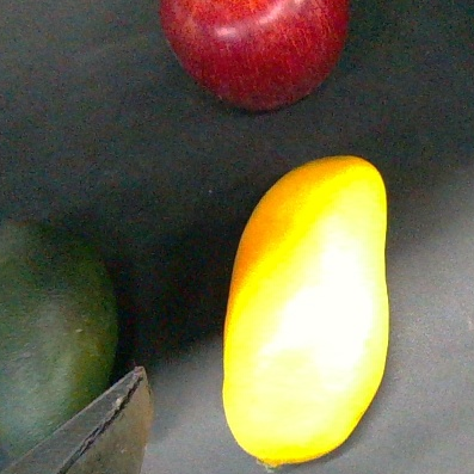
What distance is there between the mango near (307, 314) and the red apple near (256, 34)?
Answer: Approximately 0.104 metres.
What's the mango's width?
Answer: Approximately 0.057 metres.
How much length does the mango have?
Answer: Approximately 0.107 metres.
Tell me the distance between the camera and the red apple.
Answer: Approximately 0.173 metres.
